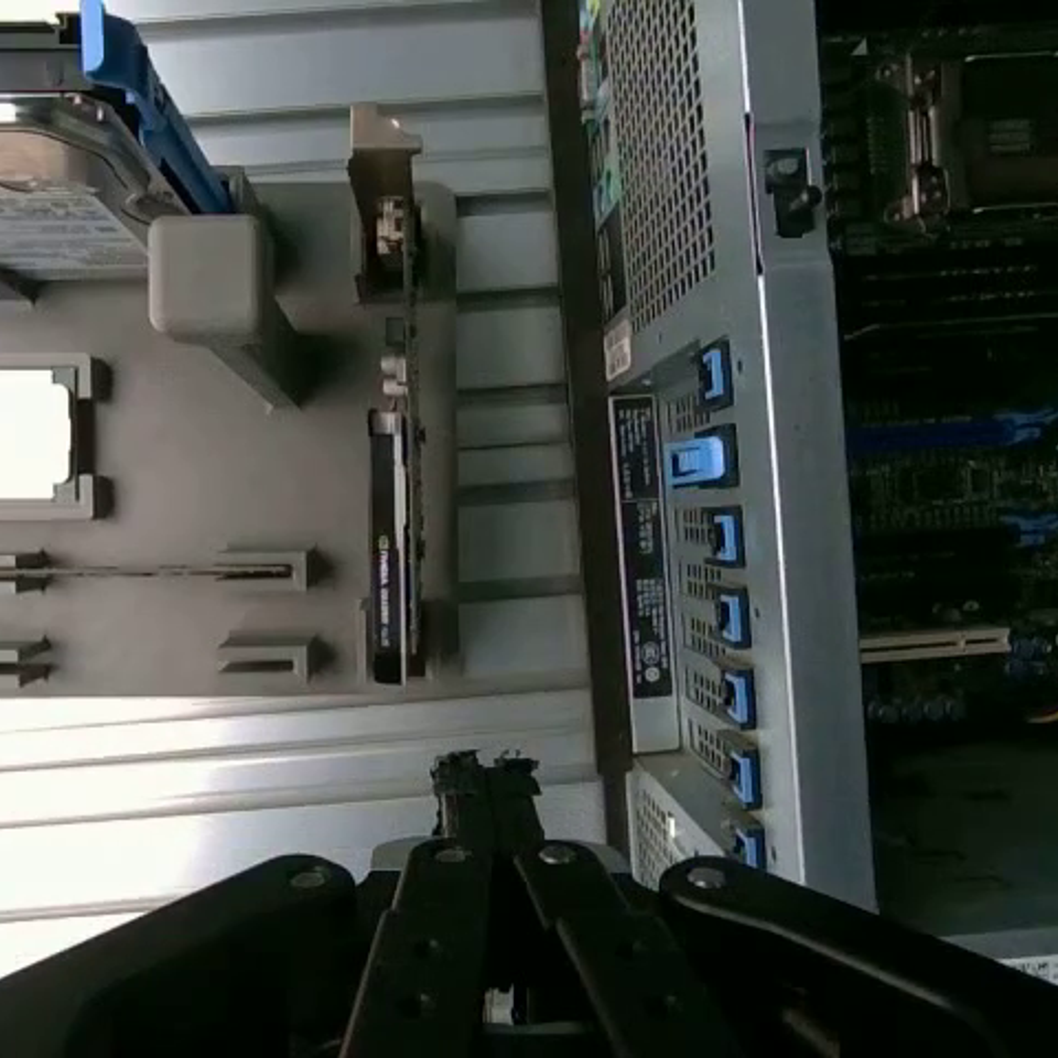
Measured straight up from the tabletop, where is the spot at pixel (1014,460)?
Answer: Its height is 17 mm.
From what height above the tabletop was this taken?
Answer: It's 359 mm up.
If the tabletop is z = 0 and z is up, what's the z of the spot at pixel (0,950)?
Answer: Its height is 0 mm.
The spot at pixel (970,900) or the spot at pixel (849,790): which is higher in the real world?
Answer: It's the spot at pixel (849,790).
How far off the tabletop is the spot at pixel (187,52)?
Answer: It's 0 mm up.
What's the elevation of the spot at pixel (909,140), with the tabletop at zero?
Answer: Its height is 21 mm.
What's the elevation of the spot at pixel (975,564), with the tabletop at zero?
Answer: Its height is 18 mm.
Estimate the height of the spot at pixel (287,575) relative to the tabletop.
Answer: Its height is 30 mm.
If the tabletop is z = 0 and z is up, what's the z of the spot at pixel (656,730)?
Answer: Its height is 16 mm.
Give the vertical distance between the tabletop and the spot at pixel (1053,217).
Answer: Its height is 19 mm.
